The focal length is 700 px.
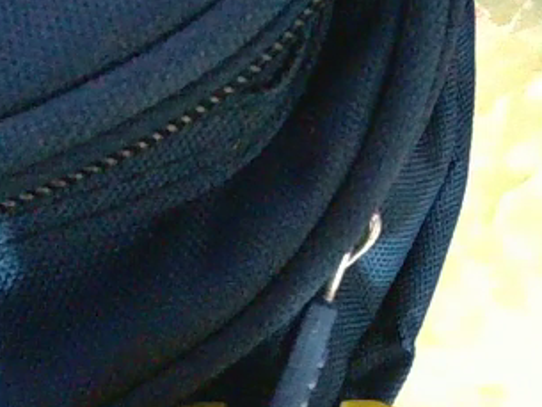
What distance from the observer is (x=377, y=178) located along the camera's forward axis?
0.280ft

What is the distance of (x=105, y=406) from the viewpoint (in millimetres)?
80

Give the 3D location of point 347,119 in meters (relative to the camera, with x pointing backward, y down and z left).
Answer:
(-0.084, -0.010, -0.009)

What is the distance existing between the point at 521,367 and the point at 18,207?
0.622 feet

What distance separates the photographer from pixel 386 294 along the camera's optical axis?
0.376 ft

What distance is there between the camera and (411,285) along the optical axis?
11.7 centimetres

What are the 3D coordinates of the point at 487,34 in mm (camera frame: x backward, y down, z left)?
(-236, -58, -74)

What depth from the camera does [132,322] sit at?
80 mm

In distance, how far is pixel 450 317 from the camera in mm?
212

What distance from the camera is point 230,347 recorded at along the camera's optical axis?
8.2 cm

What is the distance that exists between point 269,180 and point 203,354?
2.2 centimetres

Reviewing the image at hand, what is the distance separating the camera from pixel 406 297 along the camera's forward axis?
11.7cm

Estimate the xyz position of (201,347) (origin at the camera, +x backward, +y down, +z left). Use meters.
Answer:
(-0.083, 0.017, 0.008)

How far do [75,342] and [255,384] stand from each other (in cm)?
2.4

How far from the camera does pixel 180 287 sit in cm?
8.1
